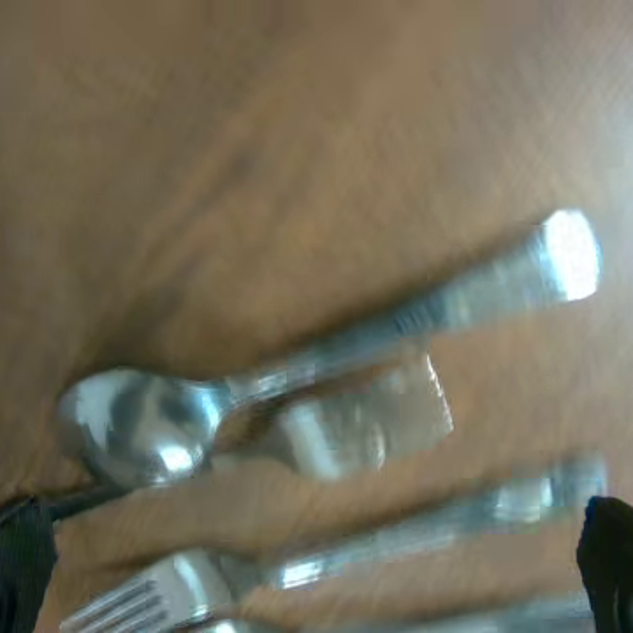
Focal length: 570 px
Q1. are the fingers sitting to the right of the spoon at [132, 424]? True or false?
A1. true

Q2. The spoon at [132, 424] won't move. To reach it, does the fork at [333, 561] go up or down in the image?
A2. up

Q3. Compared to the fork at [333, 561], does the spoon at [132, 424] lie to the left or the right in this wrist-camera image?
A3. left

